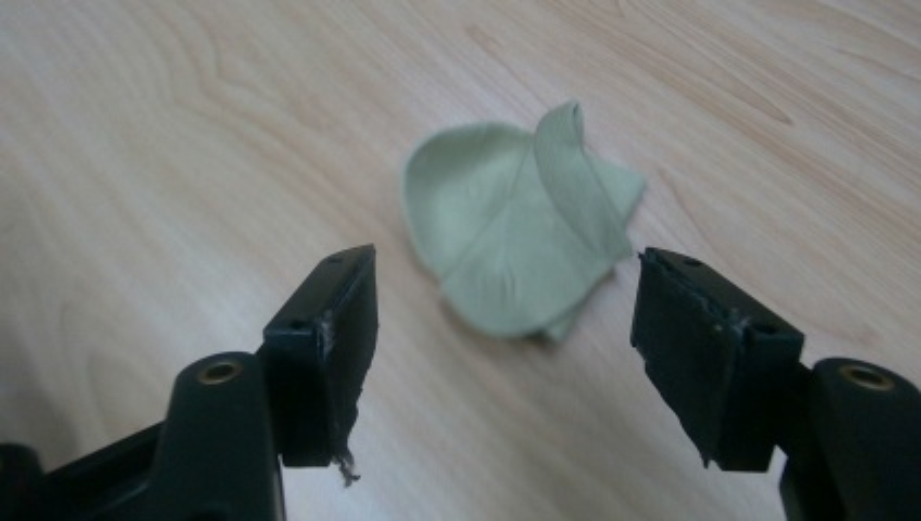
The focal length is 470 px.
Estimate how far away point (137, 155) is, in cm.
22.4
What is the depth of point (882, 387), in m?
0.062
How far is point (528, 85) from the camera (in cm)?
22.1
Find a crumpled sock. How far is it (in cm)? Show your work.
Pixel: (515, 233)
Endpoints: (449, 129), (588, 291)
Size in the image = sqrt((588 - 449)^2 + (291 - 129)^2) = 213 px
Actual size ≈ 8.2 cm
Distance from the camera = focal length * actual size / size in the image = 470 * 8.2 / 213 = 18.1 cm
